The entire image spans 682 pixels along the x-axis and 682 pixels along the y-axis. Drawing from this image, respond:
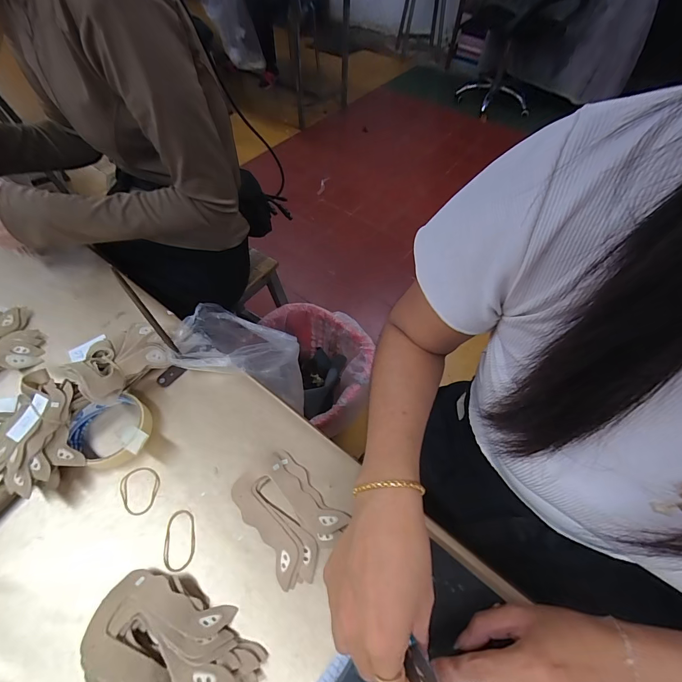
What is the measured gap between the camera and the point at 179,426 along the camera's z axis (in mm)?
428

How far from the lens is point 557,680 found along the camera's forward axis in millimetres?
237

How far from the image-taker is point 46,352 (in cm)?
48.9

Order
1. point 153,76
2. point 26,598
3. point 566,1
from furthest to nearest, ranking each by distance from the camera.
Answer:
1. point 566,1
2. point 153,76
3. point 26,598

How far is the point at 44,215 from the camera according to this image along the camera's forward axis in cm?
46.7

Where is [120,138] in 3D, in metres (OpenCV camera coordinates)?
(-0.317, -0.292, 0.505)

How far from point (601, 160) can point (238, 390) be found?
419 mm

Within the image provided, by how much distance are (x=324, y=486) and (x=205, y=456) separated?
14.3 centimetres

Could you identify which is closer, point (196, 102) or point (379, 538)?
point (379, 538)

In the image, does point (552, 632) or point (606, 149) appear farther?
point (552, 632)

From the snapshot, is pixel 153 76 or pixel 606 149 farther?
pixel 153 76

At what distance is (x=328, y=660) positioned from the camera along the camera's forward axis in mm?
309

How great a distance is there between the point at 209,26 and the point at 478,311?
2741 mm

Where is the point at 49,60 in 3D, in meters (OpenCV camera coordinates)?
(-0.363, -0.350, 0.436)

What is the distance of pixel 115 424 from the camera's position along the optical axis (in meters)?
0.428

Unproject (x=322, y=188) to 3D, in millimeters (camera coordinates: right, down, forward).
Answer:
(-101, -826, 1900)

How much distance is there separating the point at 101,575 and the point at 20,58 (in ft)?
2.516

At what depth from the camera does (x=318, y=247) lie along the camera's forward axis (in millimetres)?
1696

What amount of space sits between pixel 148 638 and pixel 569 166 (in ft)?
1.551

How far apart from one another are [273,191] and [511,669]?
7.242 ft

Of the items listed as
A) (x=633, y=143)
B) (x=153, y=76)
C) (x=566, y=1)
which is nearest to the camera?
(x=633, y=143)

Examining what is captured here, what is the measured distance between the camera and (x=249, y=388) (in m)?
0.460

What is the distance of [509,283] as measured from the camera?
0.676 ft
